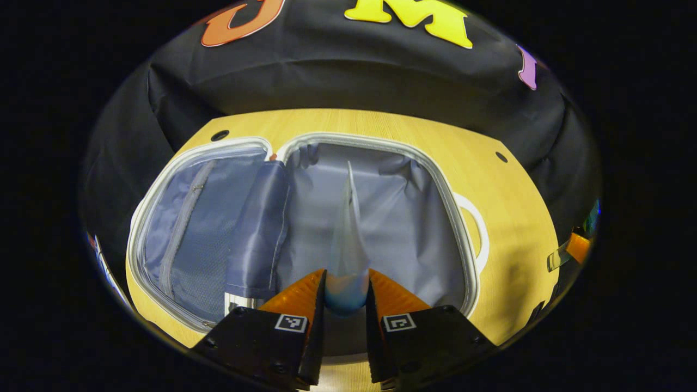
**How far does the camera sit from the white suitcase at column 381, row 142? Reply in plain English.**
The camera is 23.7 centimetres from the white suitcase at column 381, row 142.

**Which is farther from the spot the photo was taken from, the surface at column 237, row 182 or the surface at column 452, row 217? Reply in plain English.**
The surface at column 237, row 182 is further away.

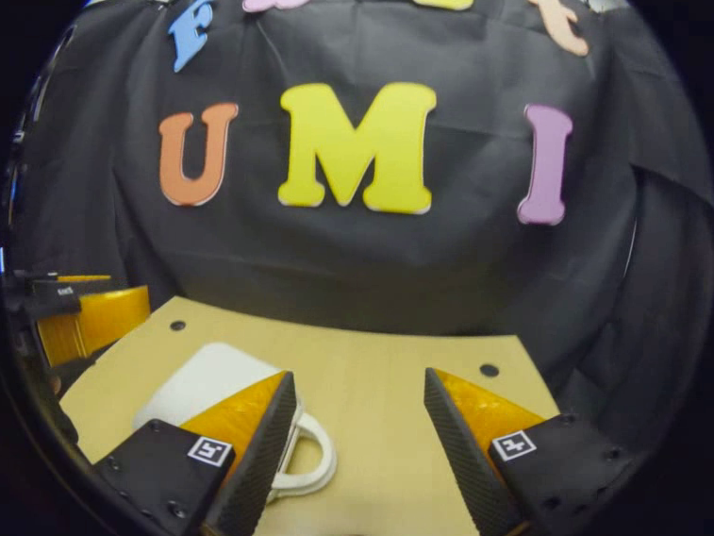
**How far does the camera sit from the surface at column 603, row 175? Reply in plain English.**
The camera is 57.3 centimetres from the surface at column 603, row 175.

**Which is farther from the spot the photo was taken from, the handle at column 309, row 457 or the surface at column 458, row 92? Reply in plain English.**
The surface at column 458, row 92 is further away.

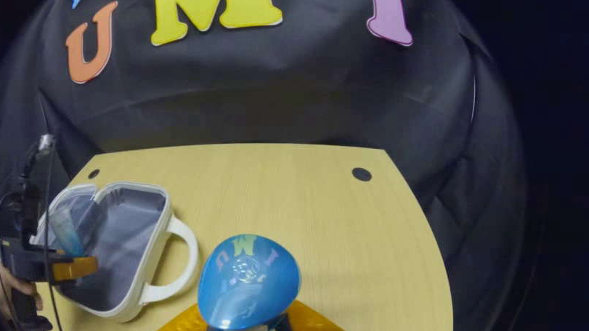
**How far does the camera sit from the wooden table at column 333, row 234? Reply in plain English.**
The camera is 42.0 centimetres from the wooden table at column 333, row 234.

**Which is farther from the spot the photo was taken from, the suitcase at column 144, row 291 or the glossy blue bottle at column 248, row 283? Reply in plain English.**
The suitcase is further away.

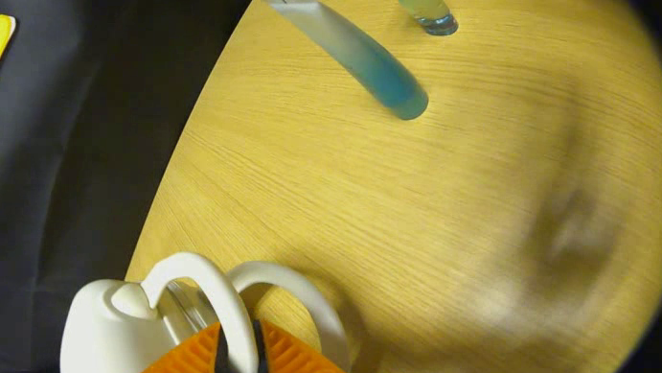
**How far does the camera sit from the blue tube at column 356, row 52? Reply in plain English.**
The camera is 13.8 centimetres from the blue tube at column 356, row 52.

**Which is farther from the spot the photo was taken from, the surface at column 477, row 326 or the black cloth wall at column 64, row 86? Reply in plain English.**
The black cloth wall at column 64, row 86 is further away.

